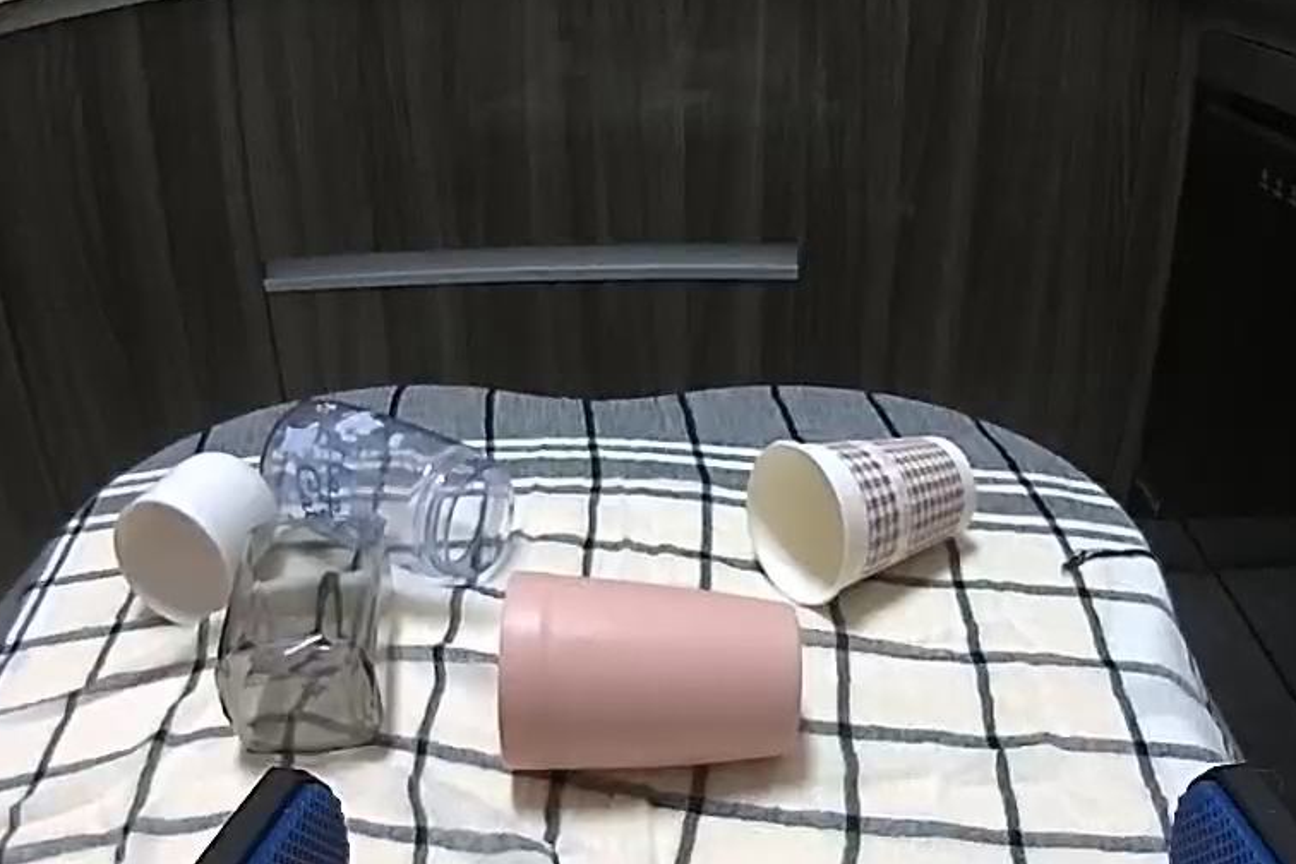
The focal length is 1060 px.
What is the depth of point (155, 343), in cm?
112.7
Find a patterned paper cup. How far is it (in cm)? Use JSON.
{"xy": [840, 515], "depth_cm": 45.8}
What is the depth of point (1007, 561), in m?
0.524
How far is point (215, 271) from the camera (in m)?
1.087
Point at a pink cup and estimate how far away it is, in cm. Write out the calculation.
Location: (631, 678)
Opposite edges: (498, 672), (799, 672)
Span in pixels = 799 - 498 = 301 px
Actual span ≈ 10.8 cm
Distance from the camera = focal length · actual span / span in pixels = 1060 · 10.8 / 301 = 38.0 cm
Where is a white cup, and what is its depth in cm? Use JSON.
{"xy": [184, 537], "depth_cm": 43.5}
